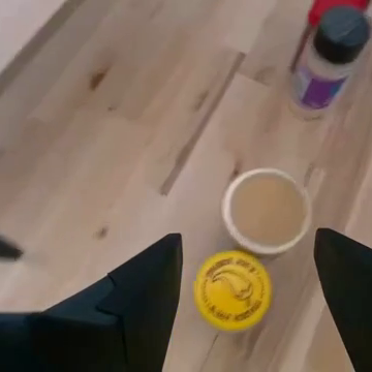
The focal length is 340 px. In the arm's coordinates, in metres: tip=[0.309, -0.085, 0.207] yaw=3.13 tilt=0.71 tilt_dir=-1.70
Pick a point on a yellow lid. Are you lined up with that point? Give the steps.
Yellow lid: pixel (232, 292)
Spot straight below the gripper: (217, 278)
Offset right in the image: about 0.009 m
Offset up in the image: about -0.009 m
Image right, in the arm's axes = (cos(yaw), sin(yaw)) = (cos(3.13), sin(3.13)) = (-1.000, 0.012)
Image up, in the arm's axes = (-sin(yaw), cos(yaw)) = (-0.012, -1.000)
Move = offset right * image right + offset up * image up = 0.009 * (-1.000, 0.012) + (-0.009) * (-0.012, -1.000) = (-0.009, 0.009) m
Goal = tip + move = (0.309, -0.085) + (-0.009, 0.009) = (0.300, -0.076) m
Distance to move = sqrt((-0.009)^2 + 0.009^2) = 0.013 m
Lined up (within 0.02 m)? 0.013 < 0.02, so yes
